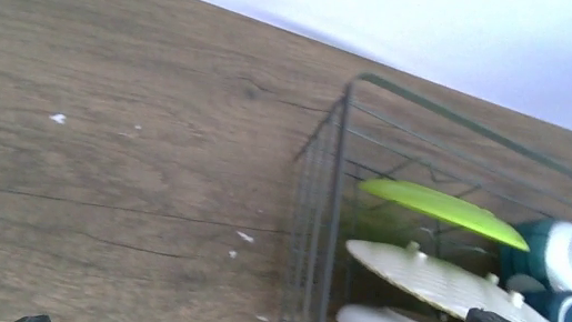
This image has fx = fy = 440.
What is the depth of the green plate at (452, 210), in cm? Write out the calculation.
Physical size ≈ 12.6 cm
Edge pixels: (370, 180), (520, 235)
Apparent size = √((520 - 370)² + (235 - 180)²) = 160 px
Distance = focal length × physical size / apparent size = 440 × 12.6 / 160 = 34.6 cm
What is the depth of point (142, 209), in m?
0.356
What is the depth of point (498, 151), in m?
0.569
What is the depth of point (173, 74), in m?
0.406
